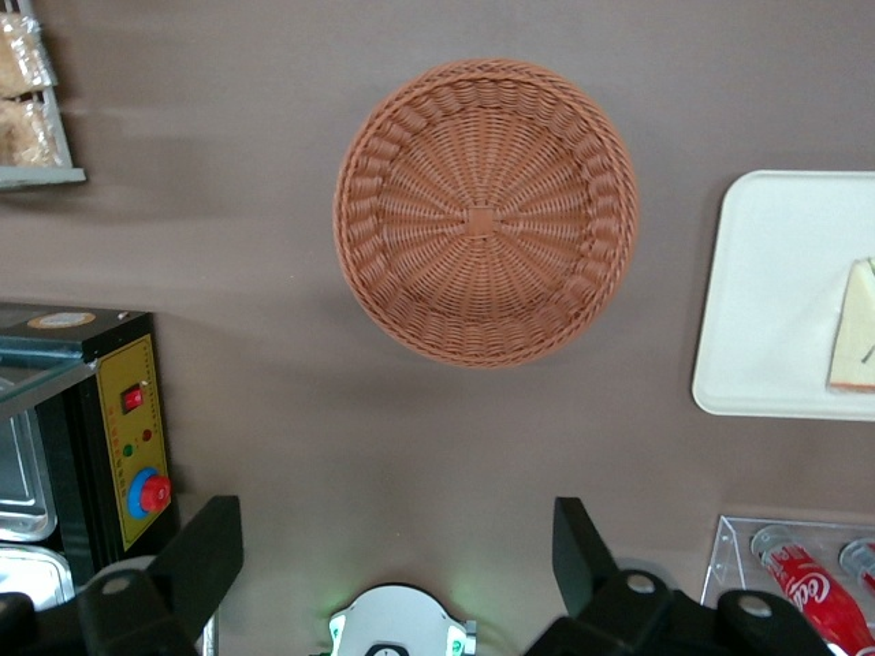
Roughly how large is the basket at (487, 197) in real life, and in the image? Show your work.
Physical span ≈ 28.9 cm
Edges: (486, 60), (486, 366)
Span in pixels = 366 − 60 = 306 px
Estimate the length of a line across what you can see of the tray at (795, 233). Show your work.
Physical span ≈ 27.1 cm
Edges: (784, 171), (784, 416)
Span in pixels = 416 − 171 = 245 px
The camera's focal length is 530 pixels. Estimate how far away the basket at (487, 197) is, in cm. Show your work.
Depth = focal length × physical span ÷ span in pixels = 530 × 28.9 ÷ 306 = 50.1 cm
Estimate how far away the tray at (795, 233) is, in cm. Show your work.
Depth = focal length × physical span ÷ span in pixels = 530 × 27.1 ÷ 245 = 58.6 cm
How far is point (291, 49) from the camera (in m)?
0.529
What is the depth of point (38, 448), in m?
0.554
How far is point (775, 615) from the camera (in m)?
0.092
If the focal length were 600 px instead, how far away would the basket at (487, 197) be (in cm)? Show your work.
Depth = focal length × physical span ÷ span in pixels = 600 × 28.9 ÷ 306 = 56.7 cm
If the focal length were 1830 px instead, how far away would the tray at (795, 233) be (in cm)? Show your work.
Depth = focal length × physical span ÷ span in pixels = 1830 × 27.1 ÷ 245 = 202.4 cm
